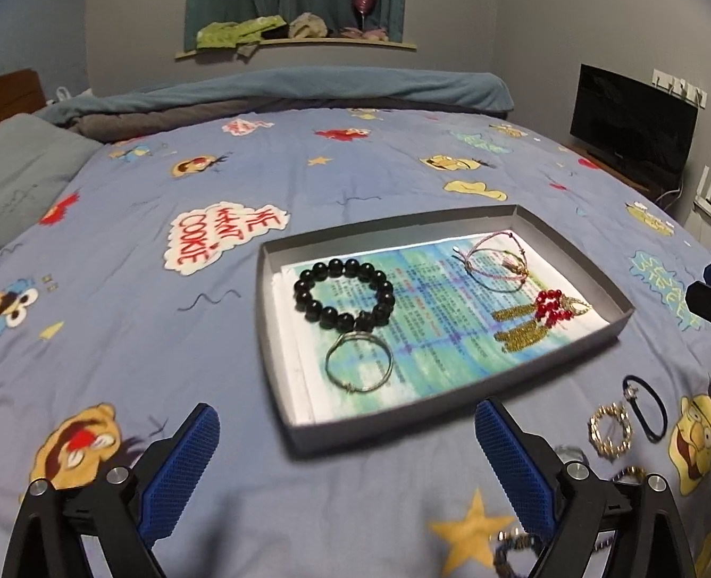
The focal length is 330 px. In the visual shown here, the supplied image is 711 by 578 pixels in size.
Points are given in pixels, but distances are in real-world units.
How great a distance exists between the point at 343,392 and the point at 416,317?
3.47 inches

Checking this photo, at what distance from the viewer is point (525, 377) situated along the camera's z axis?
0.622 ft

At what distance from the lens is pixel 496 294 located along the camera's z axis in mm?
276

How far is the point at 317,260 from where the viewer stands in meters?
0.311

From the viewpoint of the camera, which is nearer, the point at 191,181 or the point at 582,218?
the point at 582,218

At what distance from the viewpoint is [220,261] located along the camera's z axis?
1.013ft

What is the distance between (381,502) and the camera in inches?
5.68

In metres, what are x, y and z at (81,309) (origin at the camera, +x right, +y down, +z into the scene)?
(-0.278, 0.014, 0.247)

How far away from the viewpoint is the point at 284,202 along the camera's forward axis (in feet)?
1.361

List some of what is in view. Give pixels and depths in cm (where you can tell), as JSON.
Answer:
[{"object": "thin silver bangle", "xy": [359, 363]}, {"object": "cartoon-print bedspread", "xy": [136, 293], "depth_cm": 27.0}]

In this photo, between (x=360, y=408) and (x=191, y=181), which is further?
(x=191, y=181)

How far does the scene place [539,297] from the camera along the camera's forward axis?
26.8 centimetres

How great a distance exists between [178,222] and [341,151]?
0.355 metres

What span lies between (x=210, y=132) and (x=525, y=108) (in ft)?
6.602

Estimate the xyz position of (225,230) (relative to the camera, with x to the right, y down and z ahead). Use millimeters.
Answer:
(-149, -70, 355)

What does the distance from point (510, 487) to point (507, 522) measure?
0.100m

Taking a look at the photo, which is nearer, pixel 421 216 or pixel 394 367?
pixel 394 367

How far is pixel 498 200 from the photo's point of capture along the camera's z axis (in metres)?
0.438
